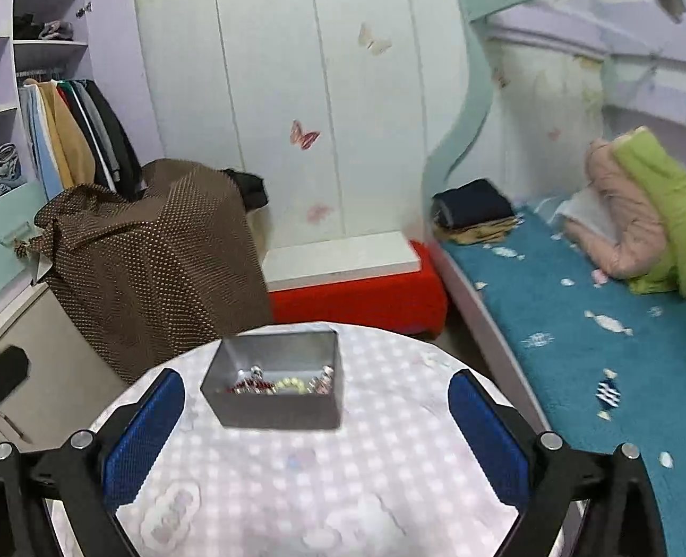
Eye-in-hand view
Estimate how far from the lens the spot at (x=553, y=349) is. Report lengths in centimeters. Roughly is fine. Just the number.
71
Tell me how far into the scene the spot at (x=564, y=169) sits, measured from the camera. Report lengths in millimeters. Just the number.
1343
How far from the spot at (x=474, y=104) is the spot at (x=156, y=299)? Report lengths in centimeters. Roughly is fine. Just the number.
139
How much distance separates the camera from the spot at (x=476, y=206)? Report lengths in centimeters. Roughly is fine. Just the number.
119
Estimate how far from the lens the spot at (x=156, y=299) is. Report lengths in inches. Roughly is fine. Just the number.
28
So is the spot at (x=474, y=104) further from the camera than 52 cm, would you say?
Yes
